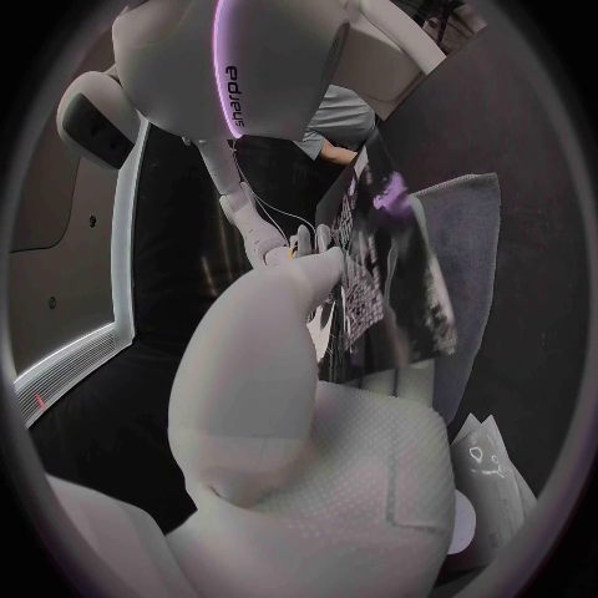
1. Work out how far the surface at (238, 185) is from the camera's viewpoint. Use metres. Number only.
0.447
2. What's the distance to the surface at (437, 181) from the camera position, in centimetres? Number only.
16.1
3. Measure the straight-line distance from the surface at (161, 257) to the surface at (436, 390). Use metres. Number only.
1.618
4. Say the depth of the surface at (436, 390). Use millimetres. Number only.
148
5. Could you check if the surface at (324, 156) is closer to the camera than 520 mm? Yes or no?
No.
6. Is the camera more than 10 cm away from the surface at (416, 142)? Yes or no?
Yes.
